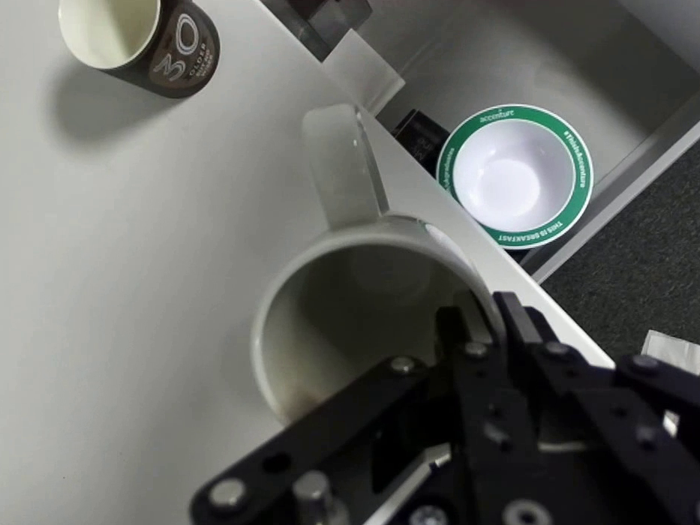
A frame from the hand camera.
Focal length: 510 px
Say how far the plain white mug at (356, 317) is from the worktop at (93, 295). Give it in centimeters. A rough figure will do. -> 40
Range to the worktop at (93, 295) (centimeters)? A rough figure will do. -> 52
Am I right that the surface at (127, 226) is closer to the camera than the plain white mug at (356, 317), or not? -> No
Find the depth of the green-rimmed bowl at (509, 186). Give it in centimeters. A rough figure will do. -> 59
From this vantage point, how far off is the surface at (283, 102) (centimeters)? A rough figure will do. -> 46
